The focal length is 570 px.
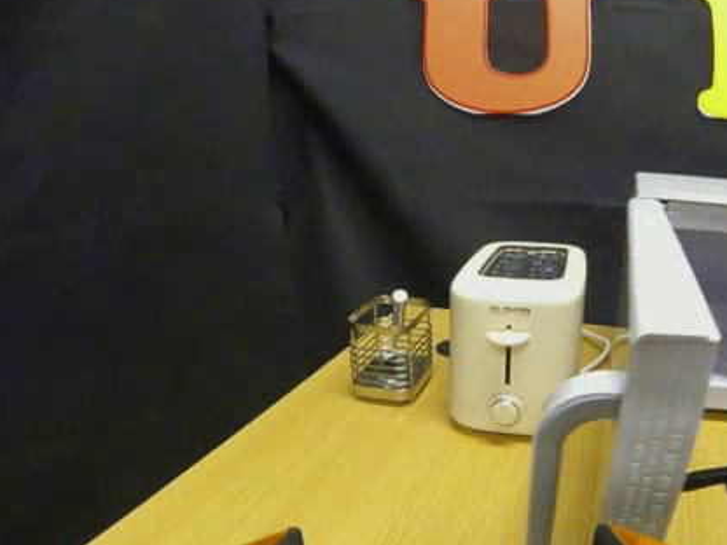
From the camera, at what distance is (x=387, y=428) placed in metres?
0.505

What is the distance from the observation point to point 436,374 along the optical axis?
601mm

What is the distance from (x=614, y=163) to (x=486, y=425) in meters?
0.495

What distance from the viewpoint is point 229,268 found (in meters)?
0.847

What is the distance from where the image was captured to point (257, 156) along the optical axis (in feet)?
2.780

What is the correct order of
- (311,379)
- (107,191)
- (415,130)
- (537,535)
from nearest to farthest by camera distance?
(537,535) < (311,379) < (107,191) < (415,130)

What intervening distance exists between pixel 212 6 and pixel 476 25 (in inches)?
15.98

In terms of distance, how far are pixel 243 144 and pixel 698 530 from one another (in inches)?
31.52

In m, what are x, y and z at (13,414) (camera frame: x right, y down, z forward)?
(-0.510, 0.212, 0.657)

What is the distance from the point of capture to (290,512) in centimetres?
39.0

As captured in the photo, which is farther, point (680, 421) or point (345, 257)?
point (345, 257)

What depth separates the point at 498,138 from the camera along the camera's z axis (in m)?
0.783

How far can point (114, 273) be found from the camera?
2.420ft

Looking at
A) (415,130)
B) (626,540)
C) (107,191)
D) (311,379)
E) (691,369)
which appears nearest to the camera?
(626,540)

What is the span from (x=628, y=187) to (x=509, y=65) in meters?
0.272

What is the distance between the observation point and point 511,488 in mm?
396

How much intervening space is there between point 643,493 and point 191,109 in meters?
0.791

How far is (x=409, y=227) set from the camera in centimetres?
85.2

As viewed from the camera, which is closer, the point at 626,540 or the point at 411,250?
the point at 626,540

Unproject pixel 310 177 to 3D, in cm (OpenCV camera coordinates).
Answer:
(-8.9, -17.4, 89.0)

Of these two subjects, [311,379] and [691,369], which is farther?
[311,379]

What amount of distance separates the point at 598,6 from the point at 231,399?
899 mm

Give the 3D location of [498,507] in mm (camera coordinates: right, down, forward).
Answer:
(96, 200, 374)
